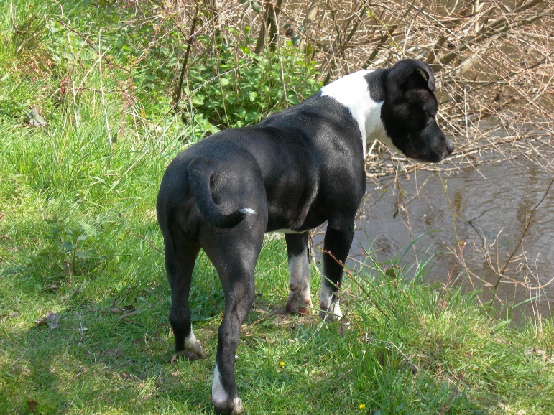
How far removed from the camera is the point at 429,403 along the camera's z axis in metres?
3.26

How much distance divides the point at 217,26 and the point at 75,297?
333 centimetres

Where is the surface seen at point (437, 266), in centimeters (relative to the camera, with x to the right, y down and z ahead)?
(170, 63, 690)

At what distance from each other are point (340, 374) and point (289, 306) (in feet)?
2.72

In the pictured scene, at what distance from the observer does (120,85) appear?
20.5ft

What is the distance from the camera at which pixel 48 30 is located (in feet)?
23.5

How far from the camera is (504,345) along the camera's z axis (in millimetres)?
3735

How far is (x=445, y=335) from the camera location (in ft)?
11.9

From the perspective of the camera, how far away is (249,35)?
7.70 metres

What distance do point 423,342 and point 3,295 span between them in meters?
2.54

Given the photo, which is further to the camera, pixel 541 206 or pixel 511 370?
pixel 541 206

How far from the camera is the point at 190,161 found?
317cm

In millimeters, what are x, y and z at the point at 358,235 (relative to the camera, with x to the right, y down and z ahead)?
(947, 331, 7602)

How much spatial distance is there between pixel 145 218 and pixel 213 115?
8.40 ft

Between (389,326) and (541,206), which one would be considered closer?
(389,326)

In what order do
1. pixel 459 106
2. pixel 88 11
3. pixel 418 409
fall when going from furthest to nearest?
pixel 88 11, pixel 459 106, pixel 418 409

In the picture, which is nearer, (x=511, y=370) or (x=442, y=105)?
(x=511, y=370)

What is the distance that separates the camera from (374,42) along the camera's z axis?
271 inches

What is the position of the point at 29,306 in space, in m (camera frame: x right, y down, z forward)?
(-1.51, 0.60, 3.97)

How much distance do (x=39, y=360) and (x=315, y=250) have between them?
371cm

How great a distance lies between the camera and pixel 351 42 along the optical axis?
6.51 meters

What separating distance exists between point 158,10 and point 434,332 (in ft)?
17.9

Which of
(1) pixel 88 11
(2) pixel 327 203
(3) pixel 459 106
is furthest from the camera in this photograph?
(1) pixel 88 11
